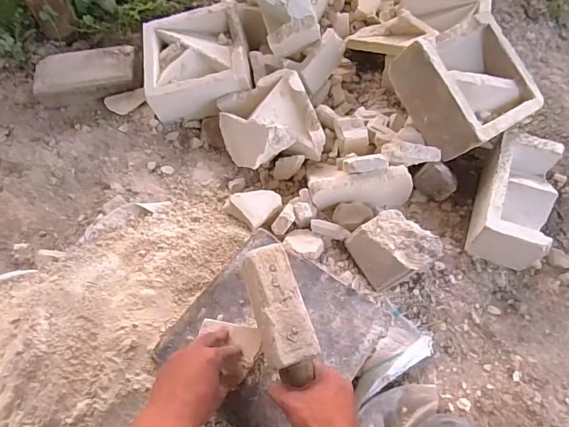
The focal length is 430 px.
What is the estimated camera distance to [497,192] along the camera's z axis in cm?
67.8

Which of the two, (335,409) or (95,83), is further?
(95,83)

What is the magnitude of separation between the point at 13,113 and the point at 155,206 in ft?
1.405

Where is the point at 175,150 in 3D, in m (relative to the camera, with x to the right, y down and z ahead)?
(-0.215, -0.125, 0.858)

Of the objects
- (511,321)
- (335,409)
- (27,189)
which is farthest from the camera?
(27,189)

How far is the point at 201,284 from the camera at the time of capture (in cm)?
66.8

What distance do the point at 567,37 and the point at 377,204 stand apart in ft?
2.121

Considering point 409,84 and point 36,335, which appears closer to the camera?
point 36,335

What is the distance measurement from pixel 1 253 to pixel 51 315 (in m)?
0.235

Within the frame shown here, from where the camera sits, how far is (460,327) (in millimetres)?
679

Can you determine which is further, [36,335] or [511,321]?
[511,321]

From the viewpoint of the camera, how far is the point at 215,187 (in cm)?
80.2

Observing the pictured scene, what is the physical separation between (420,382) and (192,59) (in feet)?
2.280

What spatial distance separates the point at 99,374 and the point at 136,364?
0.171 ft

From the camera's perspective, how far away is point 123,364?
589 millimetres

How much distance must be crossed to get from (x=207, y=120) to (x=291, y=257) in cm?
38.8

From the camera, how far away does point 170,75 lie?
0.834m

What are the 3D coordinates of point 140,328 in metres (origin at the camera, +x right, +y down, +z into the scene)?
(-0.203, 0.161, 0.610)

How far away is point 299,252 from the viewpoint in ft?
2.231

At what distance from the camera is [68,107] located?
91.1 cm

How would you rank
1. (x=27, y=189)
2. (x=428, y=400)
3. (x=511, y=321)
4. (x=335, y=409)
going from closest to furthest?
(x=335, y=409) → (x=428, y=400) → (x=511, y=321) → (x=27, y=189)

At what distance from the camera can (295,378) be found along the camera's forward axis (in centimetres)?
49.7

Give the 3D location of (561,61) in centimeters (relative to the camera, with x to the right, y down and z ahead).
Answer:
(58.7, -32.3, 92.0)
